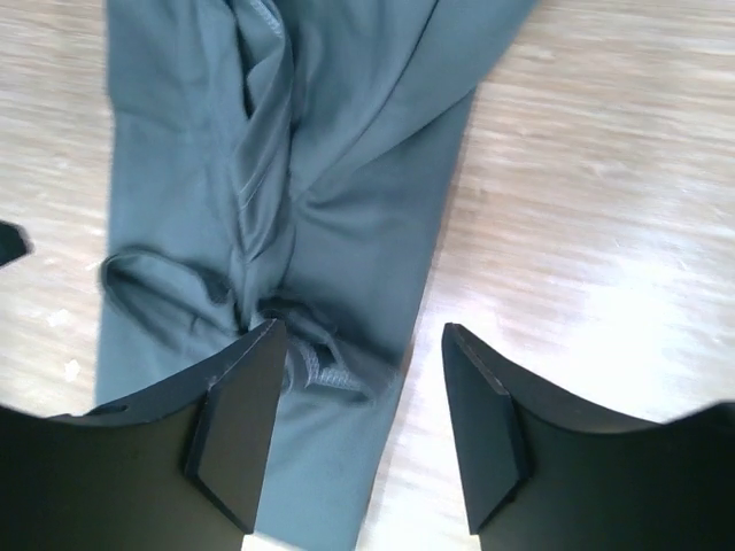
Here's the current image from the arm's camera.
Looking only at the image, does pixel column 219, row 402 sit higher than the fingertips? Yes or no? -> No.
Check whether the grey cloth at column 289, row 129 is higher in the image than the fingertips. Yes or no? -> Yes.
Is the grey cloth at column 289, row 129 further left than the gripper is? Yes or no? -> Yes.
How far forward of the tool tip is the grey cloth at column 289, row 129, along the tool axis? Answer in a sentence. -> Counting only the direction the gripper points, the grey cloth at column 289, row 129 is ahead of the jaw tips by 12.7cm.
